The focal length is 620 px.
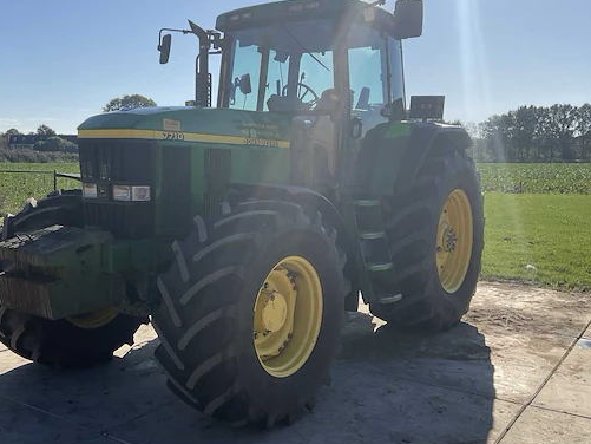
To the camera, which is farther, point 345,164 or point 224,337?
point 345,164

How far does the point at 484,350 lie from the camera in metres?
5.34

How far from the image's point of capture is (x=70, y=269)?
11.8 ft

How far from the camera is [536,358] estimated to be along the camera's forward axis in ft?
16.8

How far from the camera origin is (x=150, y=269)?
4052mm

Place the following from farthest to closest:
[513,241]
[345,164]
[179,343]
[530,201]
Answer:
1. [530,201]
2. [513,241]
3. [345,164]
4. [179,343]

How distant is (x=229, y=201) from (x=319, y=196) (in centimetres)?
66

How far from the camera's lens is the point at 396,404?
13.6ft

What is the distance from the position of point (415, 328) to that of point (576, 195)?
27576mm

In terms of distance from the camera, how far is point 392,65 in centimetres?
576

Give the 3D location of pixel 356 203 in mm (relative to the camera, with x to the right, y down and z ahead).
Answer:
(496, -149, 5021)

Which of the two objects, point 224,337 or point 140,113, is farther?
point 140,113

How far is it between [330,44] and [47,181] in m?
21.9

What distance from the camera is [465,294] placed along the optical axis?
614 cm

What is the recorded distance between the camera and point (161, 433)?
3648 mm

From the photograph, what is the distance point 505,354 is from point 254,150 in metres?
2.70

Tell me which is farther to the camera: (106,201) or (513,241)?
(513,241)

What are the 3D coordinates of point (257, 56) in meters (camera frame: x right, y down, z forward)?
(-0.32, -1.39, 5.12)

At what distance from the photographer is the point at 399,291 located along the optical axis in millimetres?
5119

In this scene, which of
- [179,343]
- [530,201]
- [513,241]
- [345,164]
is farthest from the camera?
[530,201]

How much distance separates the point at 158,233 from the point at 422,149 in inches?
103

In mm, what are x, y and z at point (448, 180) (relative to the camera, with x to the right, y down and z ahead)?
(1395, -383, 5667)

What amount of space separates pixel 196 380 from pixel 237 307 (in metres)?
0.44
